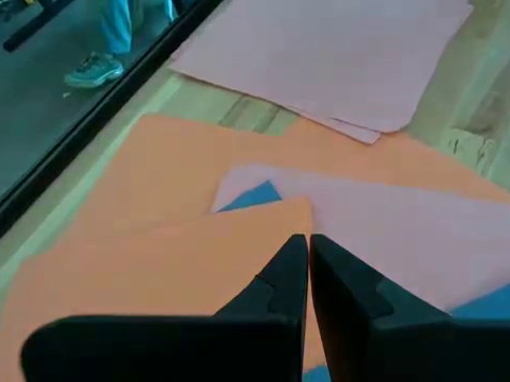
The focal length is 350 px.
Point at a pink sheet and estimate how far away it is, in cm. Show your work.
Location: (333, 57)
Edges: (171, 66), (435, 66)
Apparent size = 435 - 171 = 264 px
True size ~ 32.6 cm
Depth = focal length * true size / apparent size = 350 * 32.6 / 264 = 43.2 cm
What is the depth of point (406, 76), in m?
0.369
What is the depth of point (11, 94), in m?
1.903
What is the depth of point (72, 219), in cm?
36.8
